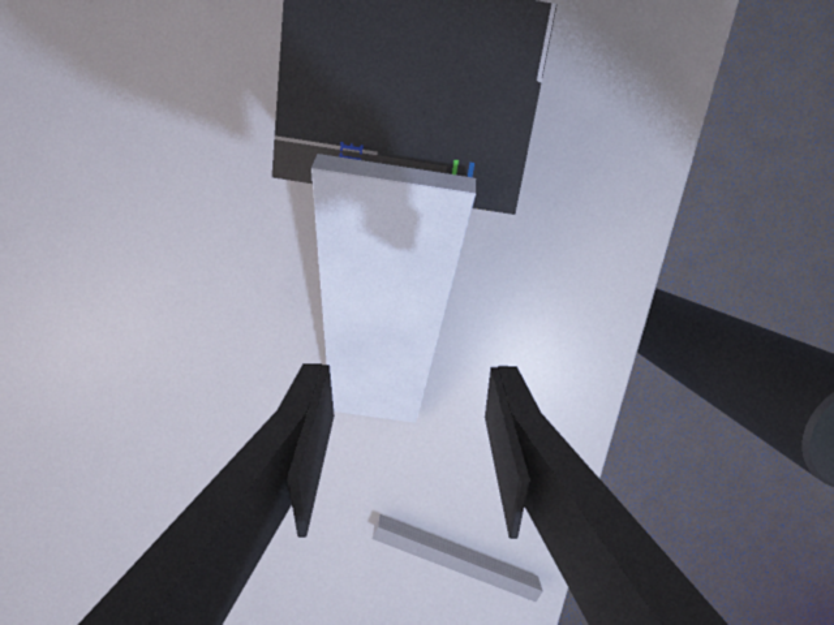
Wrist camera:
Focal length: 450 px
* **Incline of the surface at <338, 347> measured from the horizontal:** 37 deg
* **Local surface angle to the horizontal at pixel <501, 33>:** 0 deg
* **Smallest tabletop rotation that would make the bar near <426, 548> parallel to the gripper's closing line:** 24 deg
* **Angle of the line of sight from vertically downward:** 14 deg
